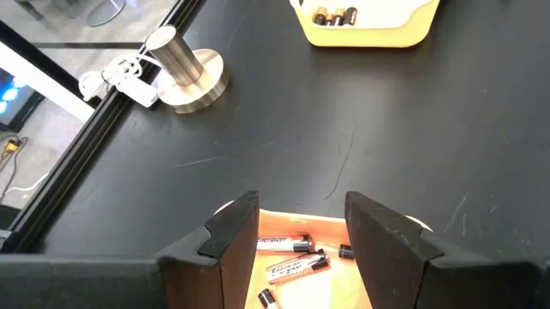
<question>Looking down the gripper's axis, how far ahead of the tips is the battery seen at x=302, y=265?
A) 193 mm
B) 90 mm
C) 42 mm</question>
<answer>B</answer>
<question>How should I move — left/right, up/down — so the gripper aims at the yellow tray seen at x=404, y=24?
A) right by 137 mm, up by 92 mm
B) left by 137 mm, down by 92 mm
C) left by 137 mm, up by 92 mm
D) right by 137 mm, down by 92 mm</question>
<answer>A</answer>
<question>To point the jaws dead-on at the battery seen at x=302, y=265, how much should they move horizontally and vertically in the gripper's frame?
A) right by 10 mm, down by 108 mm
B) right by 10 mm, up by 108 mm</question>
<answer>A</answer>
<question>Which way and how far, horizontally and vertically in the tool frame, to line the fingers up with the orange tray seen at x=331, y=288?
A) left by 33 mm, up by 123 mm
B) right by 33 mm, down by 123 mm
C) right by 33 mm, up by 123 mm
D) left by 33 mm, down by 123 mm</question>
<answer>B</answer>
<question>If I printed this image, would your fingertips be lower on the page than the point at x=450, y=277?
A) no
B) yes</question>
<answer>A</answer>
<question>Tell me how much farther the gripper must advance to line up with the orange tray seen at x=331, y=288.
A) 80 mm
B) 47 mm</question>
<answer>A</answer>
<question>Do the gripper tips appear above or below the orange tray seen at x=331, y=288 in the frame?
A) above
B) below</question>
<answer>A</answer>
